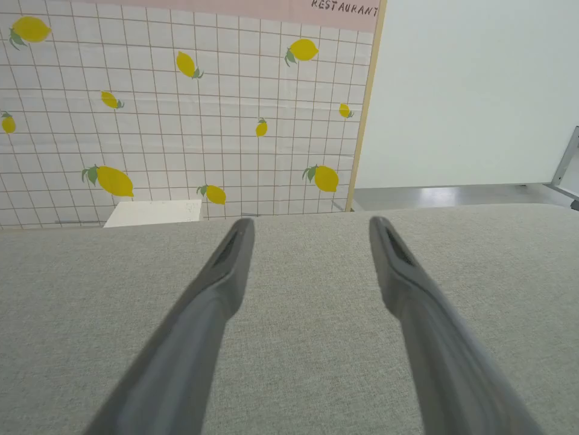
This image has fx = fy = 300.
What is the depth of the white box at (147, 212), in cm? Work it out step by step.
True size ~ 23.3 cm
Edge pixels: (111, 215), (201, 208)
Size in pixels = sqrt((201 - 111)**2 + (215 - 208)**2) = 90 px
Depth = focal length * true size / size in pixels = 300 * 23.3 / 90 = 77.7 cm
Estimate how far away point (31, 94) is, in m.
0.660
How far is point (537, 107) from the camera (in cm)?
122.0
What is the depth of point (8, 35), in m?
0.595
